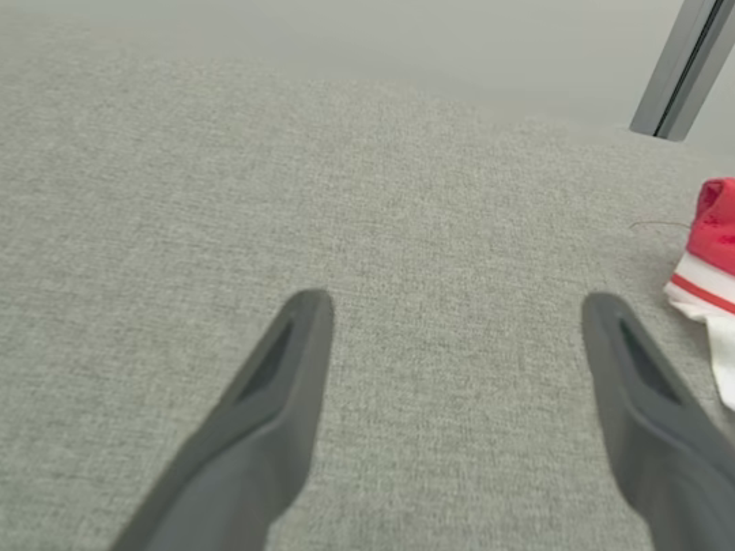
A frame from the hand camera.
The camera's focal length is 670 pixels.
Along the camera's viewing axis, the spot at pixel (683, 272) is 8.4 inches out.
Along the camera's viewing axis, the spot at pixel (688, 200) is 11.7 inches out.
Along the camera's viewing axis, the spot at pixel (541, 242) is 9.7 inches out.
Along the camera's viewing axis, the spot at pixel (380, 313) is 8.1 inches out.
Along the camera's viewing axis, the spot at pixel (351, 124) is 12.1 inches out.
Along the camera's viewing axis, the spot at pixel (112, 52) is 13.1 inches out.
